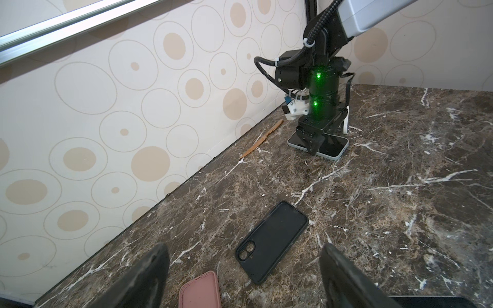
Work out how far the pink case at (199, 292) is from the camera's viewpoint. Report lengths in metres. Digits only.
0.314
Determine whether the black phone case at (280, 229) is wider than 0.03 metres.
Yes.
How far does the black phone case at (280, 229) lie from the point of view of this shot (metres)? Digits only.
0.346
